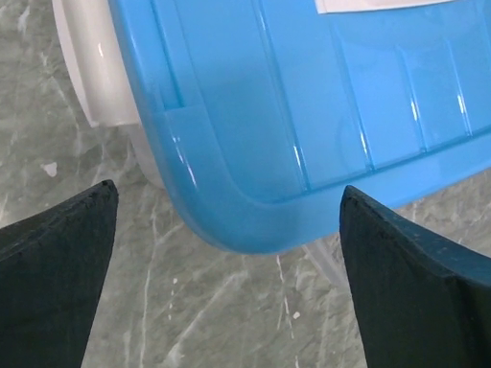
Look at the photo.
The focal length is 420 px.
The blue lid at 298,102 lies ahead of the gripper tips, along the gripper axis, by 6 centimetres.
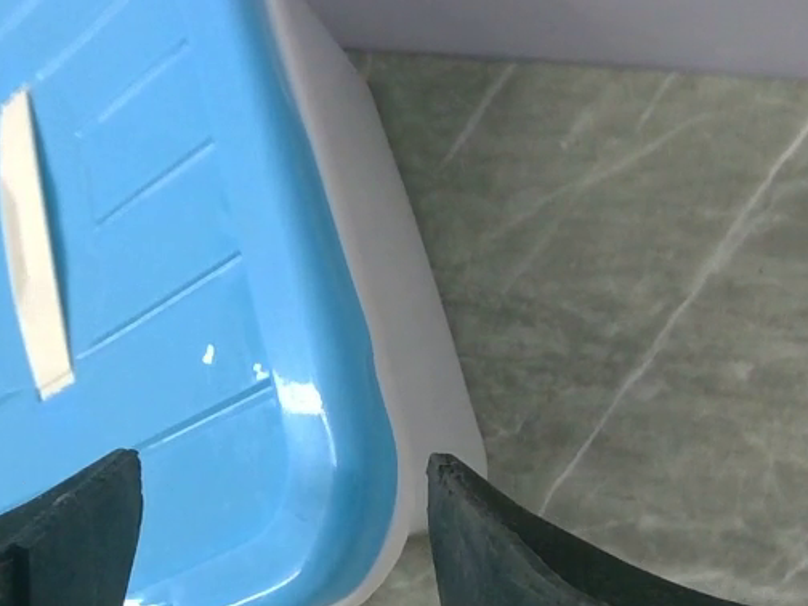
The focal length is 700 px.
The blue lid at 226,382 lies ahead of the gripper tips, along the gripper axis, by 5 centimetres.
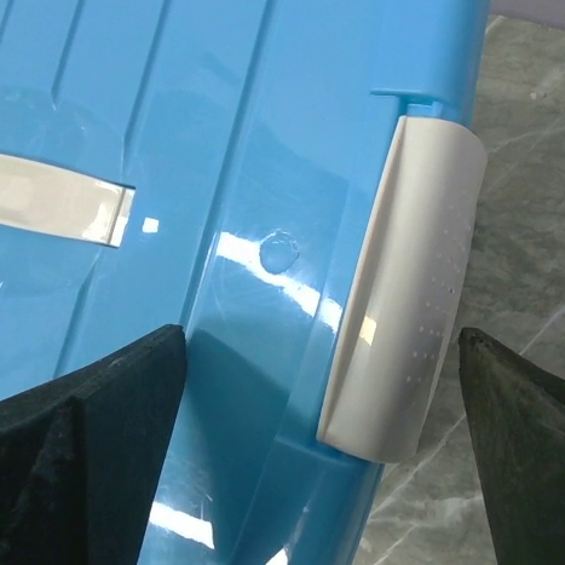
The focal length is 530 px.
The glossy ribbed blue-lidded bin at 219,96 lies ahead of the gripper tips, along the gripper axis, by 6 centimetres.
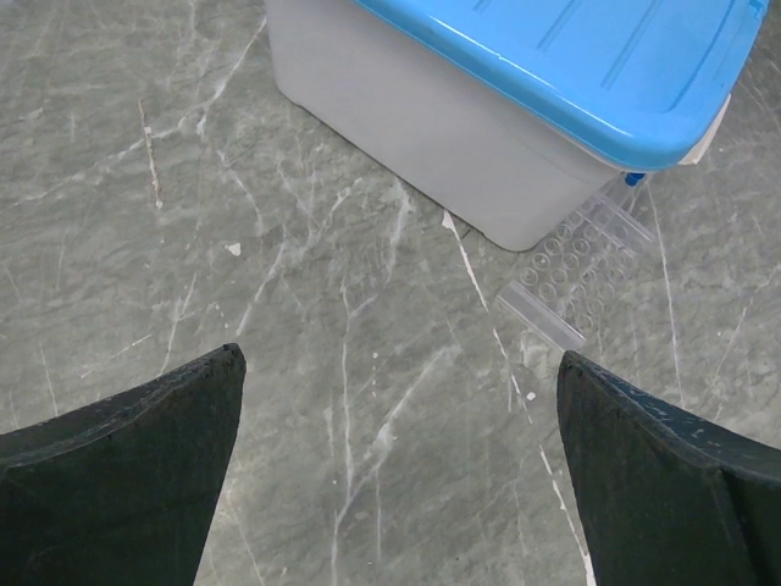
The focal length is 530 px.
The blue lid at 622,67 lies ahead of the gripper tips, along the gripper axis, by 22 centimetres.
